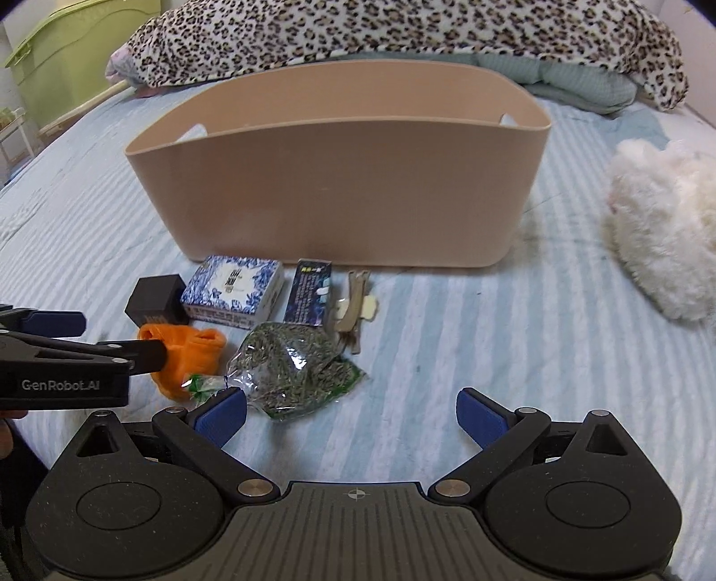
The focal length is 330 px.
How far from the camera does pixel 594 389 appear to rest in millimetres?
172

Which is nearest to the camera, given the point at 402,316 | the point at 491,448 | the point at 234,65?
the point at 491,448

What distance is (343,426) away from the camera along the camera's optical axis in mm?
175

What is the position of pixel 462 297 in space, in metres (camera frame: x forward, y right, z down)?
(0.221, 0.072, -0.011)

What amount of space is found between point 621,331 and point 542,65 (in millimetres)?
625

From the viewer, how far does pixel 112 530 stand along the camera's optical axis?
0.120 feet

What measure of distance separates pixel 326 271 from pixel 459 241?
0.09 meters

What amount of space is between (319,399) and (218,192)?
138mm

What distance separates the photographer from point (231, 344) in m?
0.21

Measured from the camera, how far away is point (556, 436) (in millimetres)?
78

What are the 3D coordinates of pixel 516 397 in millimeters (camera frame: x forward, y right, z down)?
(176, 94, 49)

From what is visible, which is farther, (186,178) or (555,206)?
(555,206)

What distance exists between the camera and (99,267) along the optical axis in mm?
262

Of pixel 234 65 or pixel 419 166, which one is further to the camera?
pixel 234 65

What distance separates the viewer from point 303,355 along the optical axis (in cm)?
17.1

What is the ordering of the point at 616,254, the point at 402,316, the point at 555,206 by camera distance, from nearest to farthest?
the point at 402,316
the point at 616,254
the point at 555,206

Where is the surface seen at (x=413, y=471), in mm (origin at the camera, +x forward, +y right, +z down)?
(159, 30, 82)

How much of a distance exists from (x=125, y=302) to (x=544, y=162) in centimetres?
47.3

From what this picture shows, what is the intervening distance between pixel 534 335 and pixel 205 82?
91.3cm

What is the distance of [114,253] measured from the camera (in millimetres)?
273

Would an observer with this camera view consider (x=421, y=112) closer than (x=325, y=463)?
No

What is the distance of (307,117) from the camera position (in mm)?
314

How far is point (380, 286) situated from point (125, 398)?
172 millimetres
